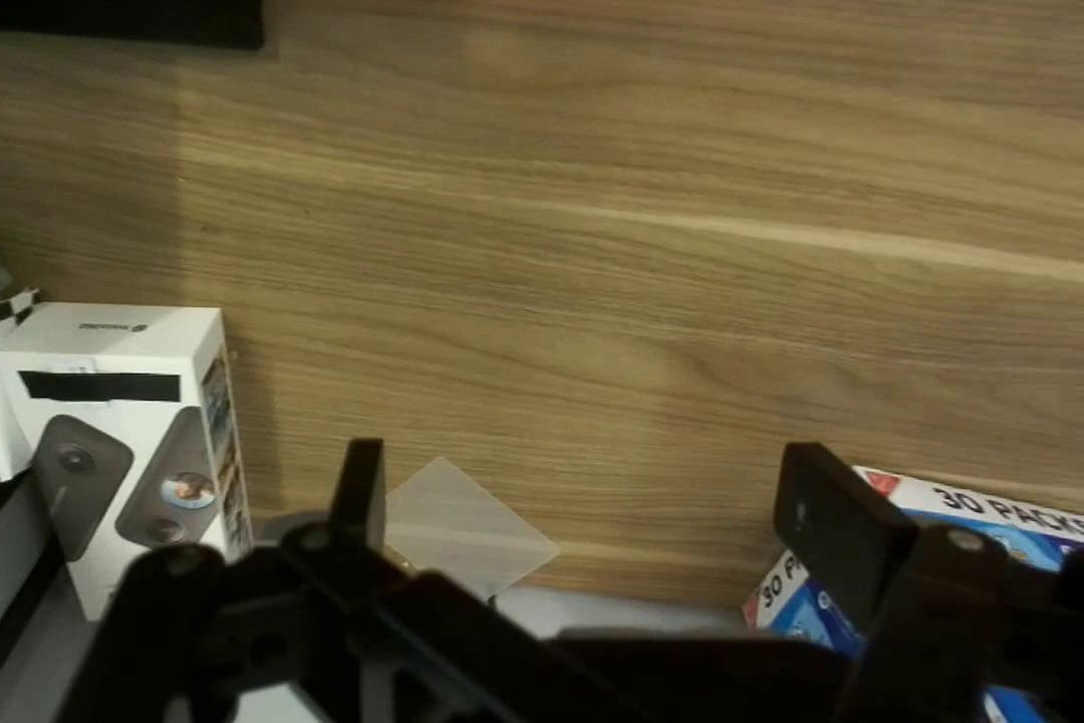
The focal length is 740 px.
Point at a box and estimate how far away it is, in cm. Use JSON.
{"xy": [108, 370], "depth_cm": 41.8}
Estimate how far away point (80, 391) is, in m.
0.43
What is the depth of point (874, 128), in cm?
38.7
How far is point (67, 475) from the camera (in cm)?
46.2
